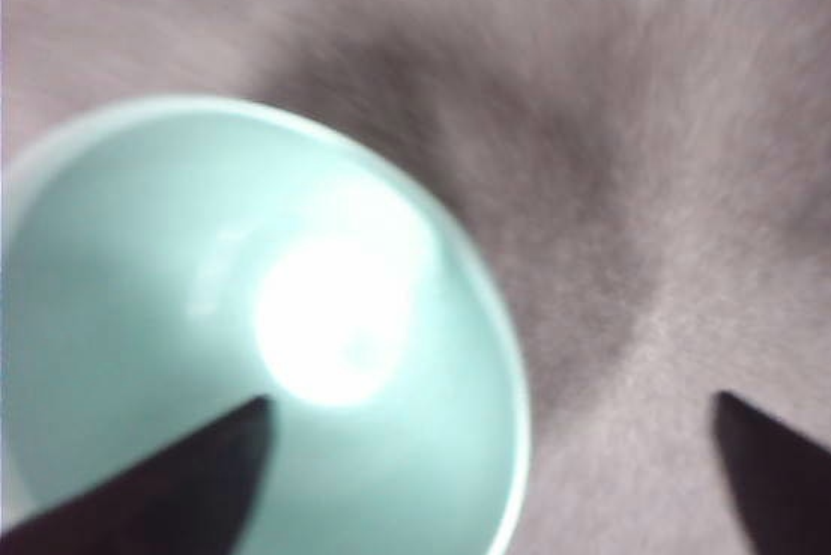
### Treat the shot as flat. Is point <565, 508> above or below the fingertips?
In the shot, point <565, 508> is below the fingertips.

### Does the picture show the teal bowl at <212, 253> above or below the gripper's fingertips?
The teal bowl at <212, 253> appears above the gripper's fingertips in the picture.

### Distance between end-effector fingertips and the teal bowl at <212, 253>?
About 95 mm from the teal bowl at <212, 253>.

